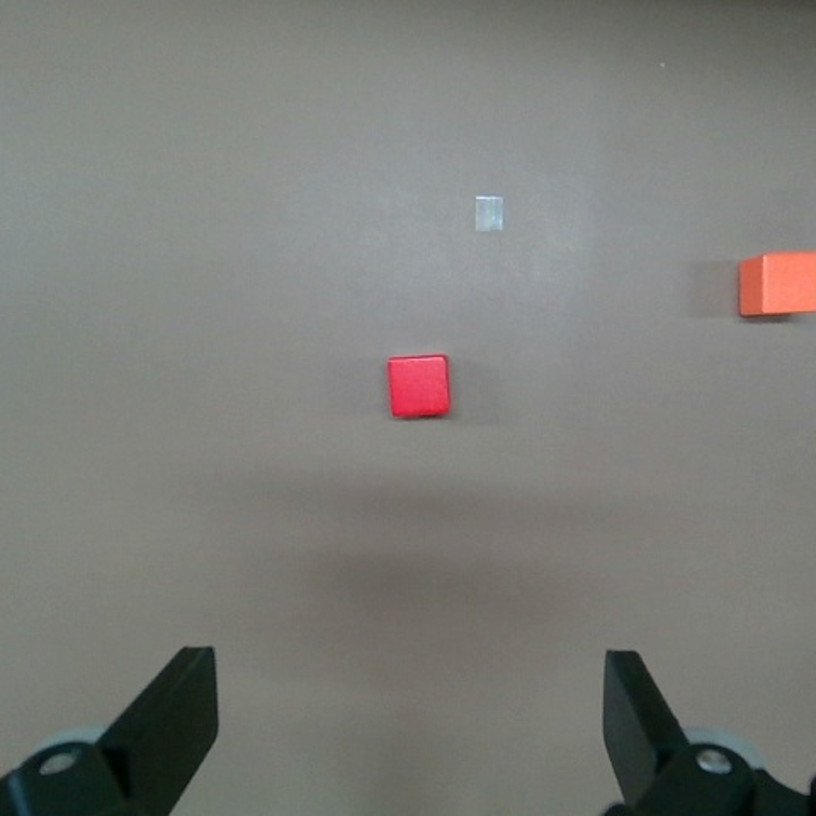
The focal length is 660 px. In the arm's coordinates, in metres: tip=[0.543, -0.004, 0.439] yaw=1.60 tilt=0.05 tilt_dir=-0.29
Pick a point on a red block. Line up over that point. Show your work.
Red block: at (417, 378)
Going straight down, the gripper lands at: (451, 417)
Offset right in the picture ≈ -0.026 m
Offset up in the picture ≈ 0.040 m
Picture right, in the arm's axes = (cos(yaw), sin(yaw)) = (cos(1.60), sin(1.60)) = (-0.029, 1.000)
Picture up, in the arm's axes = (-sin(yaw), cos(yaw)) = (-1.000, -0.029)
Move = offset right · picture right + offset up · picture up = -0.026 · (-0.029, 1.000) + 0.040 · (-1.000, -0.029) = (-0.039, -0.027) m
Target = tip + move = (0.543, -0.004) + (-0.039, -0.027) = (0.504, -0.031) m
Length of the move = √((-0.039)² + (-0.027)²) = 0.047 m
Lined up before the move (within 0.02 m)? 0.047 ≥ 0.02, so no
